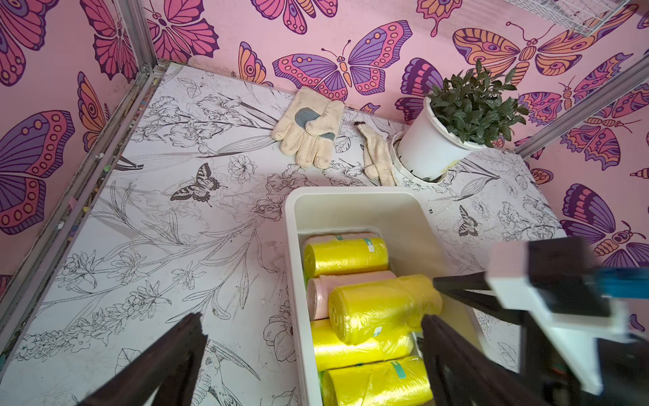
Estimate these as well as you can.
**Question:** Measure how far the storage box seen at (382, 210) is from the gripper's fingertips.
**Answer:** roughly 29 cm

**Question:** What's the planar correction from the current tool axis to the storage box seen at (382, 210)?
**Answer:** To line the gripper up with the storage box seen at (382, 210) in its own frame, it should move 11 cm to the right and 9 cm down.

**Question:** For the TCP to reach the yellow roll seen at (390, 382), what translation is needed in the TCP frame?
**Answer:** 9 cm to the right, 20 cm down and 8 cm forward in the hand's frame.

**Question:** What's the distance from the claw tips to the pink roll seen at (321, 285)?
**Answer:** Roughly 20 cm.

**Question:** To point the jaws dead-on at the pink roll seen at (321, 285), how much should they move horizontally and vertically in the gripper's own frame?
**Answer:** The alignment correction needed for the pink roll seen at (321, 285) in the gripper's own frame is 1 cm to the right and 14 cm down.

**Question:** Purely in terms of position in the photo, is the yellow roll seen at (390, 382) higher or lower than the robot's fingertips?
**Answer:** In the photo, the yellow roll seen at (390, 382) appears lower than the robot's fingertips.

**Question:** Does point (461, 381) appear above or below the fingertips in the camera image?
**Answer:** Point (461, 381) appears below the fingertips in the camera image.

